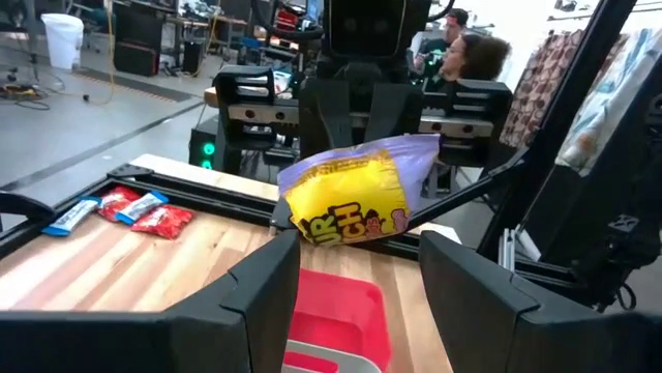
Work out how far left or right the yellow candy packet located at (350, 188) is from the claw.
0.004 m left
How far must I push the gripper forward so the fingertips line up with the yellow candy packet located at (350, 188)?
0.027 m
